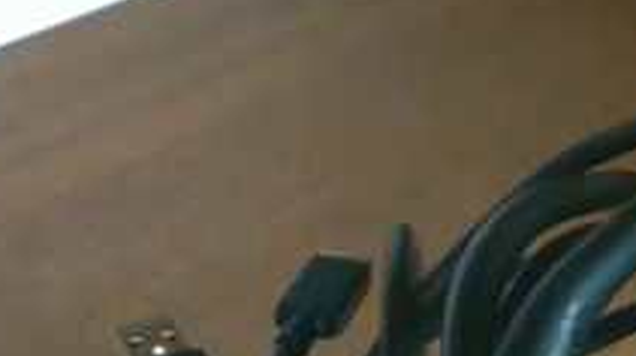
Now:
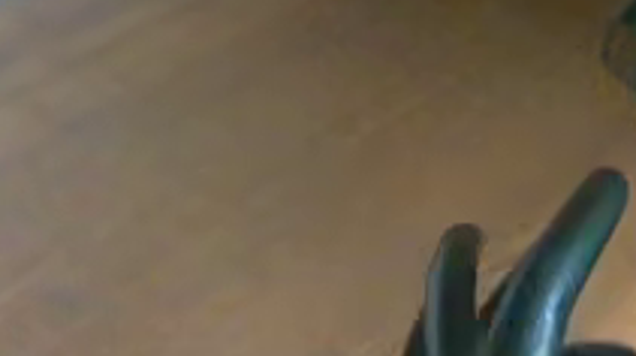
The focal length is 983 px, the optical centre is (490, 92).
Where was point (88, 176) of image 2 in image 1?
[372, 106]
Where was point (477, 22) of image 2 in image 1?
out of view
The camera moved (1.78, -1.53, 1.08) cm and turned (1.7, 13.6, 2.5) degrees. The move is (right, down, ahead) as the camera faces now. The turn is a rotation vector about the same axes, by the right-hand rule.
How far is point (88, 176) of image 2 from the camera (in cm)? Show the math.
Same point in image 1: (372, 106)
Lens distortion: small
With the camera's turn undone = (372, 106) rotated by (-1.7, -13.6, -2.5) degrees = (125, 148)
Disparity in x = 125 − 88 = 37 px
Pixels from centre = 125 − 490 = -365 px
Depth = (focal length × move right − pixels from centre × move ahead) / disparity = (983 × 1.78 − (-365) × 1.08) / 37 = (1749.74 − (-394.2)) / 37 = 2143.94 / 37 = 57.9 cm
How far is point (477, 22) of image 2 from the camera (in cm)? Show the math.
Same point in image 1: out of view, so can't triangulate
Estimated depth ≈ 79.8 cm
